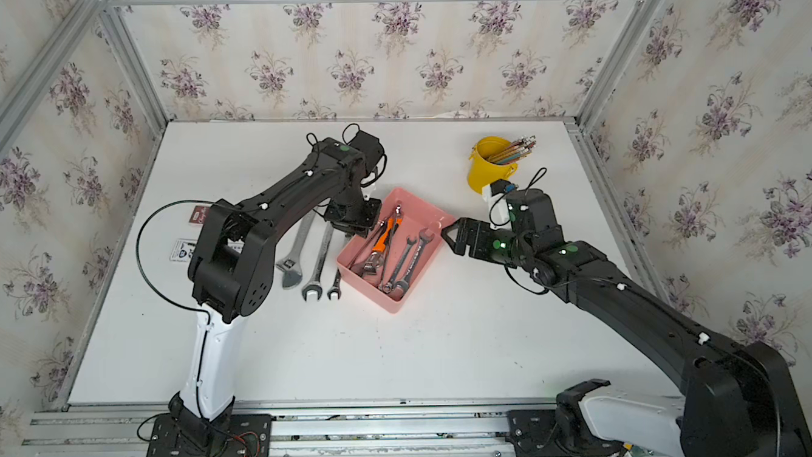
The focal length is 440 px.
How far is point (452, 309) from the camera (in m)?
0.900
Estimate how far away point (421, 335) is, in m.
0.865
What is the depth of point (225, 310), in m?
0.551
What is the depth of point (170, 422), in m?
0.658
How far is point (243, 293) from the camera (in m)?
0.533
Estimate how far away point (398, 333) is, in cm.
87.0
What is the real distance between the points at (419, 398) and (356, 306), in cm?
20.4
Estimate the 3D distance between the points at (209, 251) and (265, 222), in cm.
7.9
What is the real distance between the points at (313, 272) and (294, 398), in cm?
24.2
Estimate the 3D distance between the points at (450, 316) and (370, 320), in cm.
15.9
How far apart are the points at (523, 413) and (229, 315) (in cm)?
55.0
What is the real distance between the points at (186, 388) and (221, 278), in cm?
21.1
